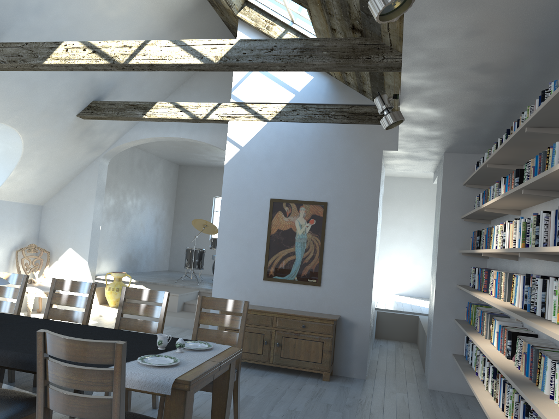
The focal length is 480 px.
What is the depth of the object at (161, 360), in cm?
292.1
